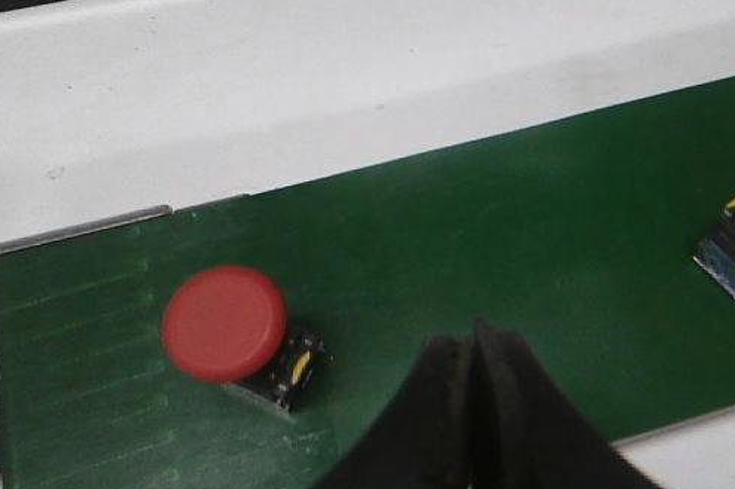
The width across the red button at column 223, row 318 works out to 3.9 centimetres.
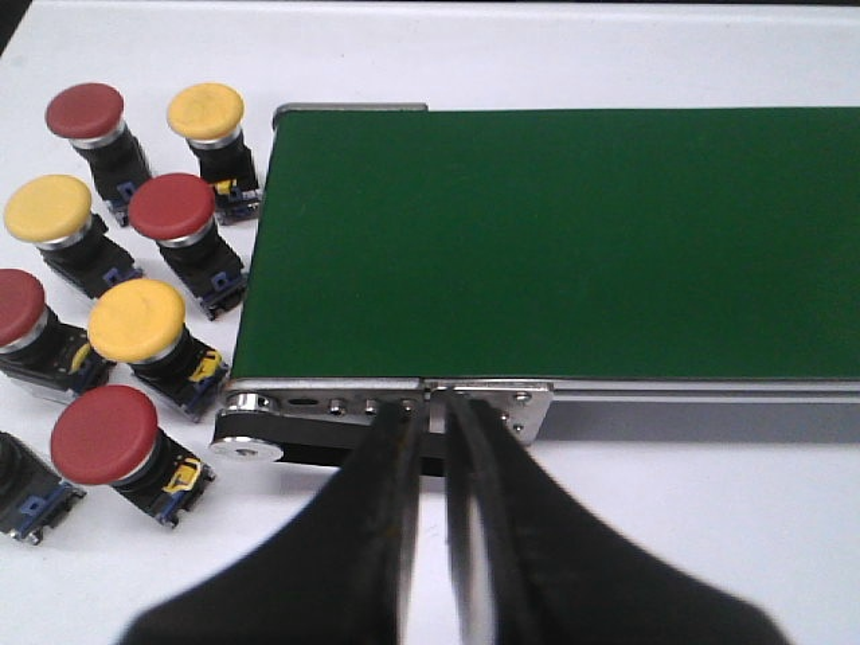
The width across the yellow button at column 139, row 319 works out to 3.8 centimetres.
